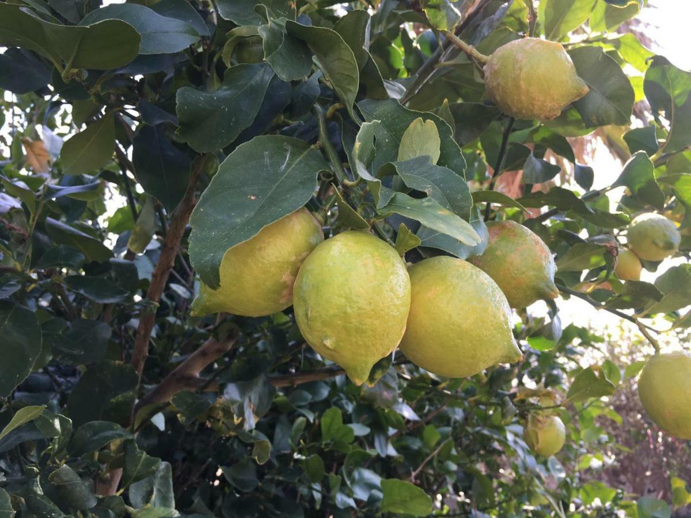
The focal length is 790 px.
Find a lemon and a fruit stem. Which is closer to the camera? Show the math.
Lemon: at (353, 300), depth ≈ 44.5 cm
Fruit stem: at (466, 48), depth ≈ 65.7 cm
Depths: 44.5 < 65.7
Closer: lemon
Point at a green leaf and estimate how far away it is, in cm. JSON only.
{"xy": [250, 197], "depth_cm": 46.0}
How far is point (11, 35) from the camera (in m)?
0.530
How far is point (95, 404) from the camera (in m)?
0.685
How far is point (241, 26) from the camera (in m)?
0.548
